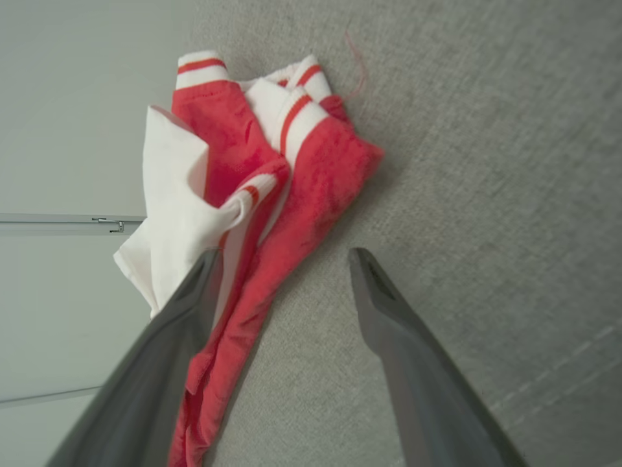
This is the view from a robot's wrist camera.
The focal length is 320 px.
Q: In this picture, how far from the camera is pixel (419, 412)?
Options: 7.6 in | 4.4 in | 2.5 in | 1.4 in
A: 2.5 in
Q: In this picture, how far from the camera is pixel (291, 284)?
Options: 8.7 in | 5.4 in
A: 5.4 in
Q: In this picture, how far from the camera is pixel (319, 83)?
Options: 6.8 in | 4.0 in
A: 4.0 in
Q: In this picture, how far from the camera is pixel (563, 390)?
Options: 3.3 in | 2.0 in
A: 3.3 in
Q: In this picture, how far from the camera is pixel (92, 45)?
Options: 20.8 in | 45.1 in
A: 20.8 in
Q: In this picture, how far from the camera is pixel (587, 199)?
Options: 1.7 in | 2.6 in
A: 2.6 in
